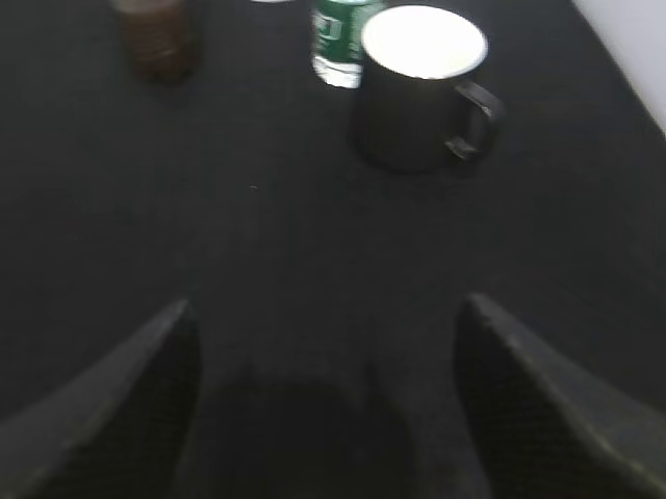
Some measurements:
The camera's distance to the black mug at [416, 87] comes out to 10 inches.
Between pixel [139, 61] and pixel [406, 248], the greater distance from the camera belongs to pixel [139, 61].
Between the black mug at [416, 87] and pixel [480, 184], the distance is 3 inches.
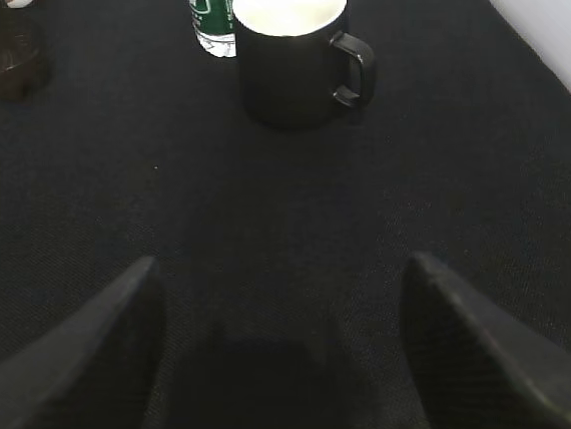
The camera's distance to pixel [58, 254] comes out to 11 inches.
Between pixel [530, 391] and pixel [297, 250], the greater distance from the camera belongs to pixel [297, 250].
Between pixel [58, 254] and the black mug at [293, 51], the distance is 7 inches.
